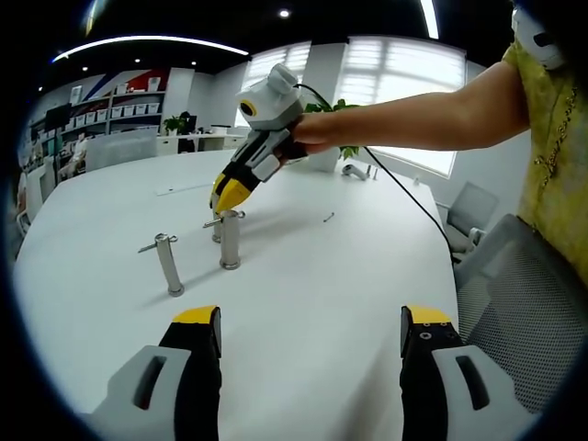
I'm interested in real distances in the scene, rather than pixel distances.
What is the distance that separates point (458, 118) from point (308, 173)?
63.3 centimetres

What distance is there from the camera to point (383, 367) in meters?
0.122

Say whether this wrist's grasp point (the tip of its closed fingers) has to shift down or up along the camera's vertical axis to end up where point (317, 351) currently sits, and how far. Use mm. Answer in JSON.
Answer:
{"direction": "down", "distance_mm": 45}

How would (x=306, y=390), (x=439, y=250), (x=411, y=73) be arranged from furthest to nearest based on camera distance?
1. (x=411, y=73)
2. (x=439, y=250)
3. (x=306, y=390)

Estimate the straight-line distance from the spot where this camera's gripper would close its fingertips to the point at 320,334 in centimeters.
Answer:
5.2

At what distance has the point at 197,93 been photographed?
3.621m

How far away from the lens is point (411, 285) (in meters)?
0.231

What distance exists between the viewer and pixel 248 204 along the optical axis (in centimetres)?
37.3

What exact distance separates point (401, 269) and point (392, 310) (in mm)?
93

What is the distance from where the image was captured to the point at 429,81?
1551mm

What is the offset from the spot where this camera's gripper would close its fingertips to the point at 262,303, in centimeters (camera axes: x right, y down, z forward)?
(-4.6, 1.7, 5.4)

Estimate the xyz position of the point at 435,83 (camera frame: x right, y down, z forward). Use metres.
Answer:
(1.585, -1.742, 1.513)

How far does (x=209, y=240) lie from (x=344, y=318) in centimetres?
19.8

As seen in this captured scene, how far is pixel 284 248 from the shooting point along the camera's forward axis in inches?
10.31

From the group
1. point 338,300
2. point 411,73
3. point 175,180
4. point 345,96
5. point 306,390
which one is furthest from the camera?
point 345,96

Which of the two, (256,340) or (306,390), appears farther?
(256,340)

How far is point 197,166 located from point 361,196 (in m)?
0.584

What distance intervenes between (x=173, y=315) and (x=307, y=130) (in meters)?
0.259

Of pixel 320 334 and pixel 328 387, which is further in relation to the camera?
pixel 320 334

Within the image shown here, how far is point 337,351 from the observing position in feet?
0.446

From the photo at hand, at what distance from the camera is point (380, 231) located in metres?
0.374

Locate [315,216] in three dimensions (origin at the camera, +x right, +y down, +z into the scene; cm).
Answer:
(1.6, -1.6, 38.0)

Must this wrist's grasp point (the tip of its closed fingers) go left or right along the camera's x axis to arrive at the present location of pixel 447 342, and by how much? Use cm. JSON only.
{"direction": "right", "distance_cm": 6.4}

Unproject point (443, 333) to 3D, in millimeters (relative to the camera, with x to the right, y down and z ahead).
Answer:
(70, 57, 70)

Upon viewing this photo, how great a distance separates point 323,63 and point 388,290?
3.194m

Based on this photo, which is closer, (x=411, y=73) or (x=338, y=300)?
(x=338, y=300)

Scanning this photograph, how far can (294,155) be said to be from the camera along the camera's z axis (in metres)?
0.266
